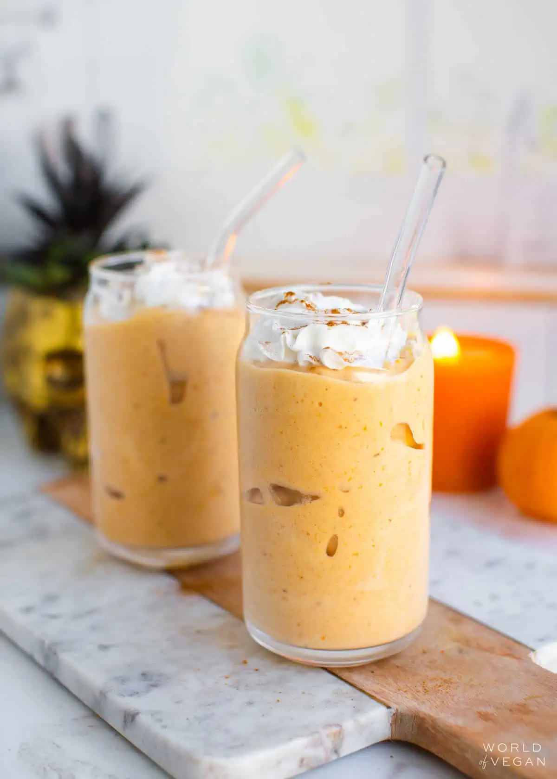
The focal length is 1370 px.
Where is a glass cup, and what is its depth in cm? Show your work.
Position in the image: (333, 475)
Endpoints: (330, 285), (336, 665)
Span in pixels = √((336 - 330)² + (665 - 285)²) = 380 px
Real span ≈ 14.6 cm
Depth = focal length × real span / span in pixels = 1370 × 14.6 / 380 = 52.6 cm
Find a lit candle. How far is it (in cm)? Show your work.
Position in the image: (469, 409)
Endpoints: (463, 491), (474, 335)
Span in pixels = √((474 - 463)² + (491 - 335)²) = 156 px
Real span ≈ 8.0 cm
Depth = focal length × real span / span in pixels = 1370 × 8.0 / 156 = 70.3 cm
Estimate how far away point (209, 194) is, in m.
0.88
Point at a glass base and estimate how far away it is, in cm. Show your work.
Position in the image: (332, 654)
Endpoints: (254, 640), (411, 642)
Span in pixels = √((411 - 254)² + (642 - 640)²) = 157 px
Real span ≈ 6.2 cm
Depth = focal length × real span / span in pixels = 1370 × 6.2 / 157 = 54.1 cm
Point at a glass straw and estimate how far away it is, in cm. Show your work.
Position in the image: (411, 232)
Endpoints: (383, 310), (436, 156)
Span in pixels = √((436 - 383)² + (310 - 156)²) = 163 px
Real span ≈ 6.2 cm
Depth = focal length × real span / span in pixels = 1370 × 6.2 / 163 = 52.1 cm
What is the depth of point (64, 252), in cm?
74.6
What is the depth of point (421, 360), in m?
0.53
